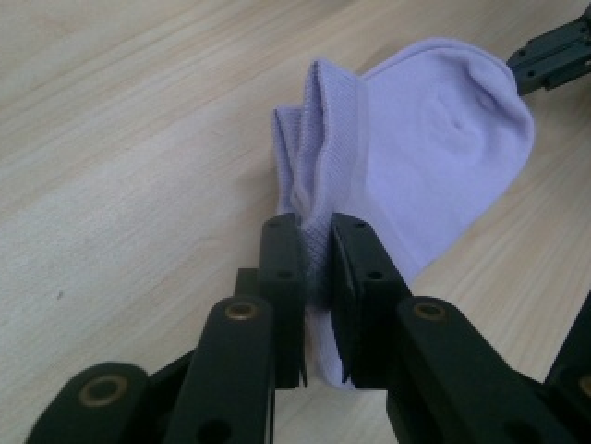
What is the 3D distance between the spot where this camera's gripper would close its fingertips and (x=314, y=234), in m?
0.006

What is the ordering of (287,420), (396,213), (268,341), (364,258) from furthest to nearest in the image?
(396,213)
(287,420)
(364,258)
(268,341)

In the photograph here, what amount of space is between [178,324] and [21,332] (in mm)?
46

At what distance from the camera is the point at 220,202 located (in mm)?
152

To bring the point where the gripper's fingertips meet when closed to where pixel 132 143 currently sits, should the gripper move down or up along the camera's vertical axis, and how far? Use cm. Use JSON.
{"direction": "up", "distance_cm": 3.6}

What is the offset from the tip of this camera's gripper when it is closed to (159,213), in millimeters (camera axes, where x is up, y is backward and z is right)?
(11, -27, -52)

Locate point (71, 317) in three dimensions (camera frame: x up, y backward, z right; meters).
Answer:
(-0.030, -0.121, -0.070)

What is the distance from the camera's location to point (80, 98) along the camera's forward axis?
0.14 meters

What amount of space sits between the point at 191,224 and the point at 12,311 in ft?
0.20

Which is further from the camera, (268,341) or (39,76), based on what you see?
(39,76)

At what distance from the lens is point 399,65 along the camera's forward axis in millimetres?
196

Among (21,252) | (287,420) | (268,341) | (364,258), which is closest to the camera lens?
(268,341)

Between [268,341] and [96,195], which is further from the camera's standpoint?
[96,195]

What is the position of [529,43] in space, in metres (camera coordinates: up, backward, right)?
(0.095, -0.218, 0.124)

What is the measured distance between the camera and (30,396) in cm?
11.1

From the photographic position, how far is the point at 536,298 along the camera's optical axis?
0.691 ft

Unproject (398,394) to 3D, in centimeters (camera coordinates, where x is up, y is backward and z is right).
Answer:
(-3.2, -7.5, 1.9)

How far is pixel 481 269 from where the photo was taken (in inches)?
7.84

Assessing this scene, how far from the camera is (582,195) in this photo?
252 mm

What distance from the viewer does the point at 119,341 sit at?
125 mm

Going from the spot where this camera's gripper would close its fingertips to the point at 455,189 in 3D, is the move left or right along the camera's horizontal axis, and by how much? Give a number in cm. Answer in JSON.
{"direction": "right", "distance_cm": 7.1}

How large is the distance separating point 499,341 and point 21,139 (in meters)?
0.21

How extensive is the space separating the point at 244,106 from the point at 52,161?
0.250ft

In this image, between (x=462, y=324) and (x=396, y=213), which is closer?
(x=462, y=324)

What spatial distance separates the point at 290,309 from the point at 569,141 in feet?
0.86

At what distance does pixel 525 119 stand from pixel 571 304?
0.10 meters

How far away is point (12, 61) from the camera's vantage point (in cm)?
13.2
